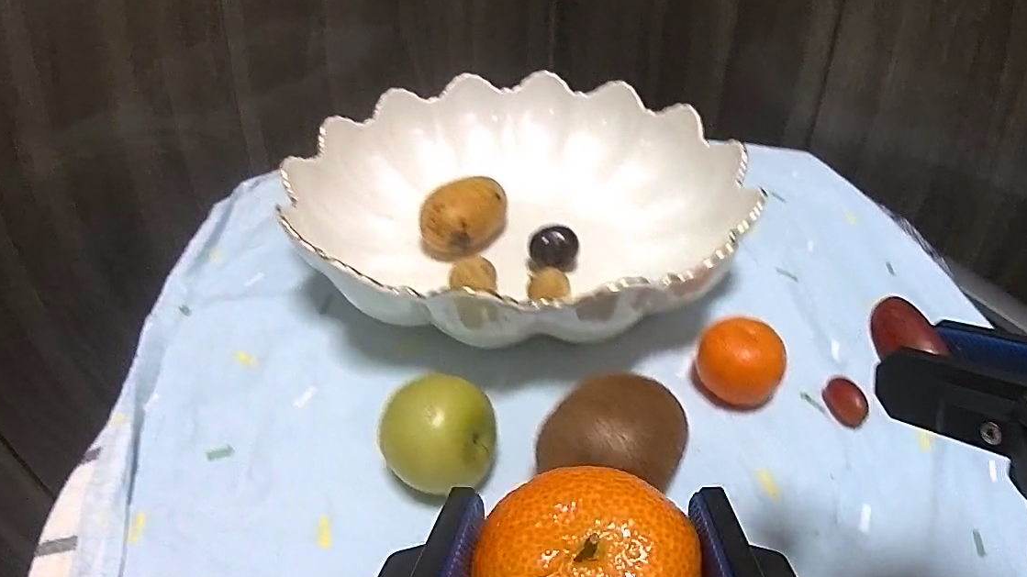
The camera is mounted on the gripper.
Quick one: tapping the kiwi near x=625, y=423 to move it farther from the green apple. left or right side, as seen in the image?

Left.

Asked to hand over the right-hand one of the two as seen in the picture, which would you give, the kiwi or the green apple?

The kiwi.

